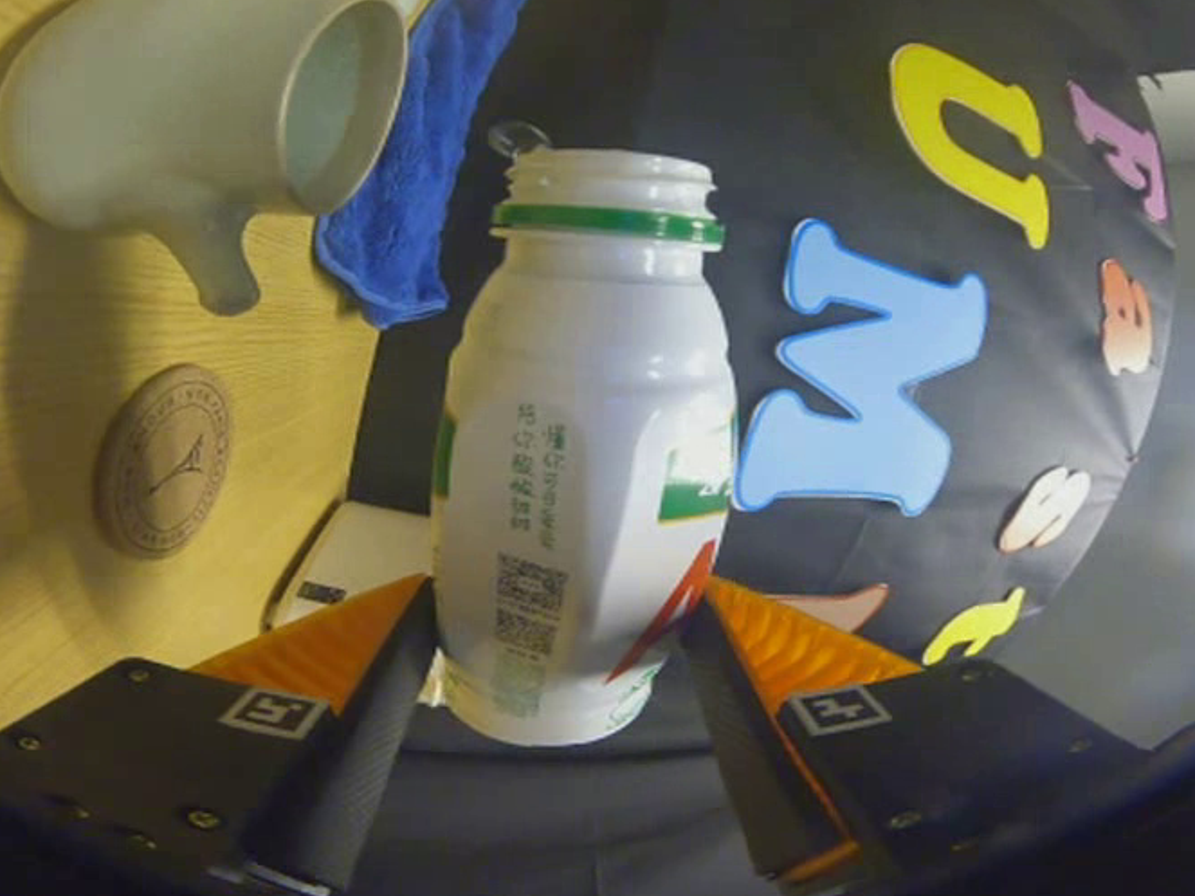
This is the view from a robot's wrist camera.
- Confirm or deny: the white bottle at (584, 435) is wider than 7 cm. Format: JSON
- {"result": false}
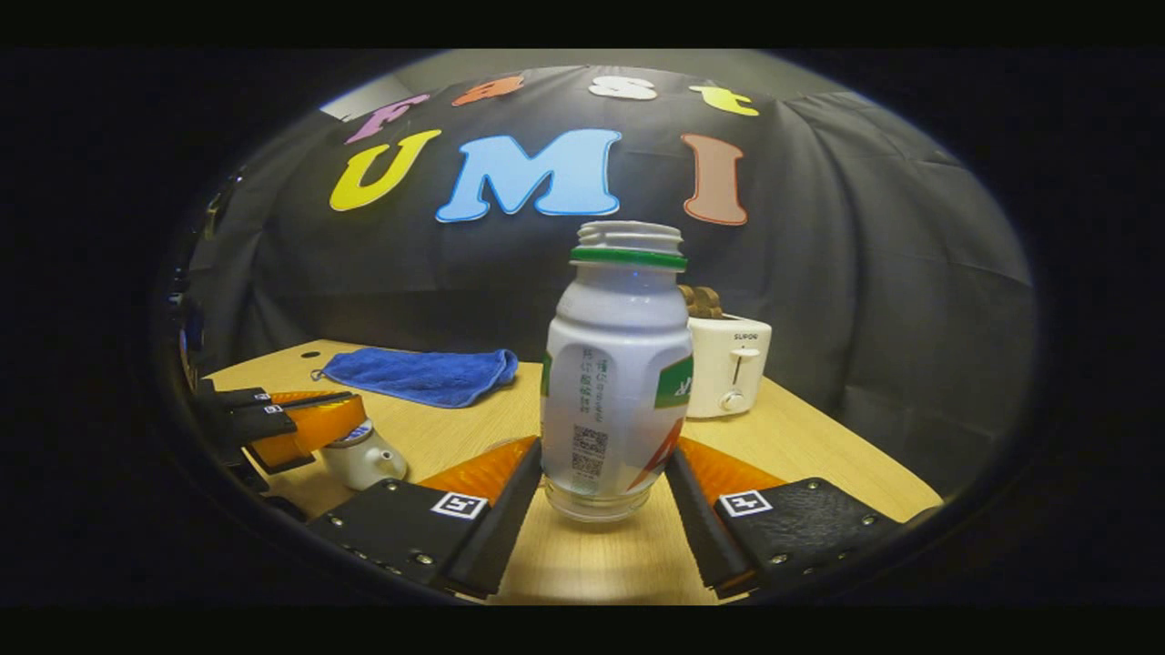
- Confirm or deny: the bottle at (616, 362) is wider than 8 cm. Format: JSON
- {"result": false}
